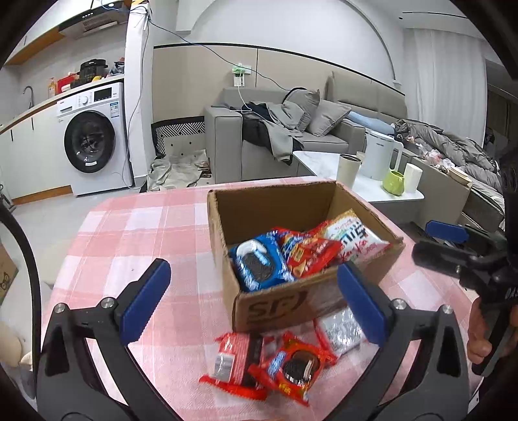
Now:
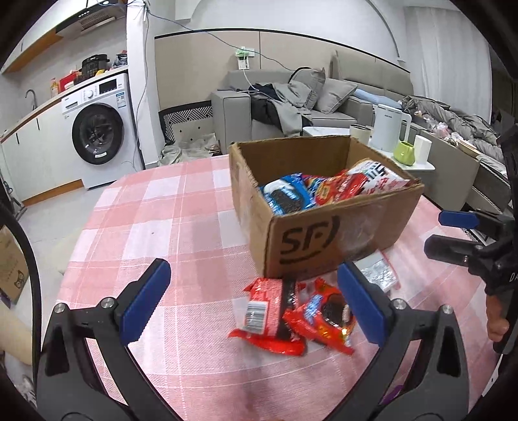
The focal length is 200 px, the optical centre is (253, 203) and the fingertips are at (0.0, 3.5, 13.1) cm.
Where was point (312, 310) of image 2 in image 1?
[275, 367]
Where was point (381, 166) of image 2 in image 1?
[361, 227]
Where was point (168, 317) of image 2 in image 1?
[146, 356]
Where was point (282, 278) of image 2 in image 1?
[250, 333]
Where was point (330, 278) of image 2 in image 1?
[300, 329]
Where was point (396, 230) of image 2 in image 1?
[374, 280]
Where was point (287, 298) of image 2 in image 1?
[253, 353]
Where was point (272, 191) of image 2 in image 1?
[244, 255]
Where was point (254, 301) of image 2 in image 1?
[222, 353]
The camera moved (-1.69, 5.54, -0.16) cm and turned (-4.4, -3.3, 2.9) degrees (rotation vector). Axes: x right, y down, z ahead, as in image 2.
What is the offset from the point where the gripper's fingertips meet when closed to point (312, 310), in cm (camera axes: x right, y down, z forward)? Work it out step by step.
In image 1: (275, 367)
Lens distortion: too large to triangulate
Depth by eye ≈ 17.5 cm
Right of the camera ≈ 6.0 cm
Down from the camera ≈ 10.7 cm
From the fingertips = (right, down, depth) − fingertips = (6.0, 10.7, 17.5) − (0.0, 3.5, 13.1) = (6.0, 7.2, 4.4) cm
Would the fingertips close on that exact spot? no
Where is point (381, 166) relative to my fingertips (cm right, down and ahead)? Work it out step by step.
In image 1: (361, 227)
Lens distortion: too large to triangulate
Depth by eye ≈ 22.5 cm
Right of the camera ≈ 17.1 cm
Down from the camera ≈ -4.9 cm
From the fingertips = (right, down, depth) − fingertips = (17.1, -4.9, 22.5) − (0.0, 3.5, 13.1) = (17.1, -8.4, 9.4) cm
Would the fingertips close on that exact spot? no
